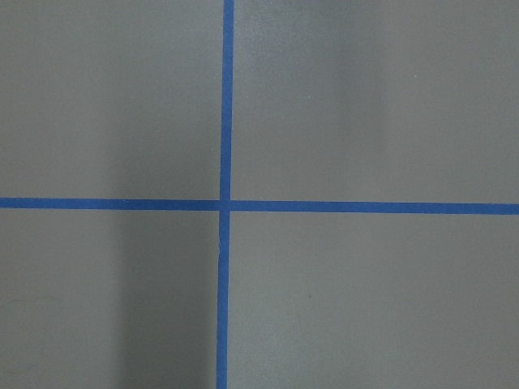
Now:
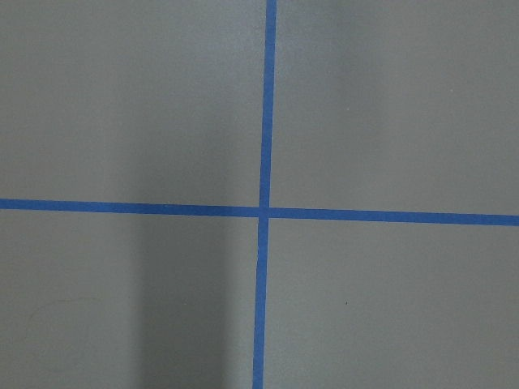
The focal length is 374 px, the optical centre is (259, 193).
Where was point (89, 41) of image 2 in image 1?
[41, 31]
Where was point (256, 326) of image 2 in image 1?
[219, 321]
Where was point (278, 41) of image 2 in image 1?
[236, 28]
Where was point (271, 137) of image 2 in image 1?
[231, 128]
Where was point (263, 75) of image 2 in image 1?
[221, 64]
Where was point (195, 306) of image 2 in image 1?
[156, 303]
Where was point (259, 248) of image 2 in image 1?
[221, 242]
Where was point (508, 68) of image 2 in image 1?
[474, 52]
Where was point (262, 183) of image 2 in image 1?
[222, 175]
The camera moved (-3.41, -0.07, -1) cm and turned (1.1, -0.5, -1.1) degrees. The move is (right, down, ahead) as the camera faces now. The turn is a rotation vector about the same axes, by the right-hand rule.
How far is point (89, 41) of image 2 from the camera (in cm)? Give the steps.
Same point in image 1: (41, 31)
Lens distortion: small
Corrected for the turn = (41, 31) rotated by (-1.1, 0.5, 1.1) degrees = (50, 36)
Disparity in x = 50 - 89 = -39 px
Pixels from centre = 50 - 259 = -209 px
Depth = (focal length × move right - pixels from centre × move ahead) / disparity = (374 × (-3.41) - (-209) × (-1)) / (-39) = (-1275.34 - 209) / (-39) = -1484.34 / (-39) = 38.1 cm
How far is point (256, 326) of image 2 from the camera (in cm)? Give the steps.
Same point in image 1: (219, 321)
Lens distortion: small
Corrected for the turn = (219, 321) rotated by (-1.1, 0.5, 1.1) degrees = (220, 328)
Disparity in x = 220 - 256 = -36 px
Pixels from centre = 220 - 259 = -39 px
Depth = (focal length × move right - pixels from centre × move ahead) / disparity = (374 × (-3.41) - (-39) × (-1)) / (-36) = (-1275.34 - 39) / (-36) = -1314.34 / (-36) = 36.5 cm
